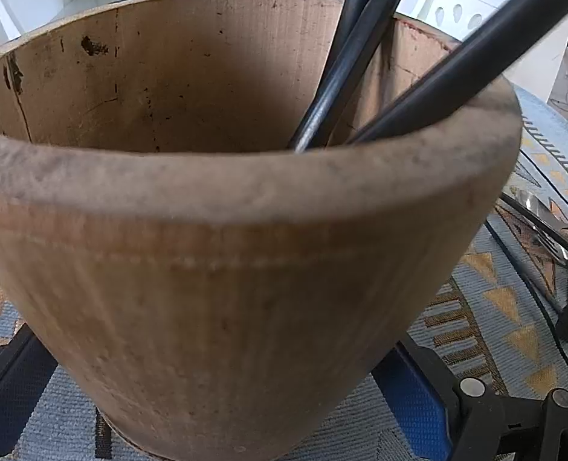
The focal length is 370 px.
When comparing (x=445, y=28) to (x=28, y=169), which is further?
(x=445, y=28)

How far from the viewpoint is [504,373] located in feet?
0.494

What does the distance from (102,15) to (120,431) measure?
4.72 inches

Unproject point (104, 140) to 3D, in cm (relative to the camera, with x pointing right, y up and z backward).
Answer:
(-4.6, 2.4, -8.7)

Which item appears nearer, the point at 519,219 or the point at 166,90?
the point at 166,90

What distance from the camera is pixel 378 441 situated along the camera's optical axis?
0.125 meters

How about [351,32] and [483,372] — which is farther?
[483,372]

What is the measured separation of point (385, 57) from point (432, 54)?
0.049ft

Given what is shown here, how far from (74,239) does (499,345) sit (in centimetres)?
19.6

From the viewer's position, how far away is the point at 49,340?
2.00 inches

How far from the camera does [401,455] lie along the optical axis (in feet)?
0.397

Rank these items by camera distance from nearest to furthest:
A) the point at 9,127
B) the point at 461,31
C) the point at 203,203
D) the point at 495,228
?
the point at 203,203
the point at 9,127
the point at 495,228
the point at 461,31

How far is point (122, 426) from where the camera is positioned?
0.275ft

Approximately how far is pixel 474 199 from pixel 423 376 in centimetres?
6.1

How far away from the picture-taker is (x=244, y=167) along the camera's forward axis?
0.033 metres

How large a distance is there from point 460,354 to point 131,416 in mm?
147

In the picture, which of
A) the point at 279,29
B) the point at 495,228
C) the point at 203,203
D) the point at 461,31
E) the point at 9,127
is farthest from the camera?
the point at 461,31

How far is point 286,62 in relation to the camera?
97 mm

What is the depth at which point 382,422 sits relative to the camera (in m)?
0.131

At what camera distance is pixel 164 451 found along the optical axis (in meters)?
0.089

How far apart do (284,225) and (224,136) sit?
85 millimetres

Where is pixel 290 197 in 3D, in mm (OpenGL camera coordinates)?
(1, 3, -31)

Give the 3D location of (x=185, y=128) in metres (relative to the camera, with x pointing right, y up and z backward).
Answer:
(-0.028, 0.030, -0.103)
